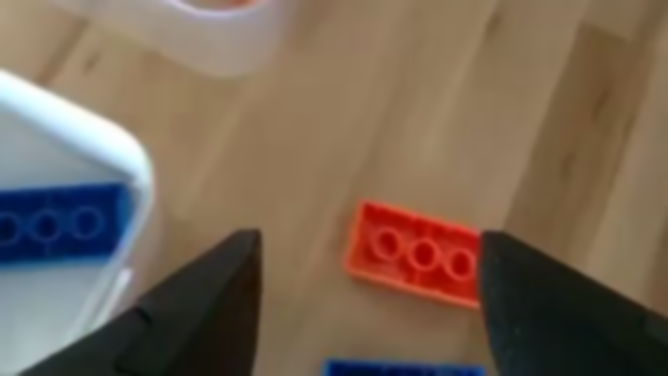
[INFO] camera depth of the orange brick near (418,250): 267 millimetres
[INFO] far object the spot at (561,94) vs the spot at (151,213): The spot at (561,94)
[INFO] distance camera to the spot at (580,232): 292 millimetres
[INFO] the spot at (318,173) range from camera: 288 millimetres
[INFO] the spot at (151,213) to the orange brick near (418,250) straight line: 114 millimetres
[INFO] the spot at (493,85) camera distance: 306 millimetres
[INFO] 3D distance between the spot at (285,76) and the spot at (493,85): 105 millimetres
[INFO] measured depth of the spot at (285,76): 297 millimetres
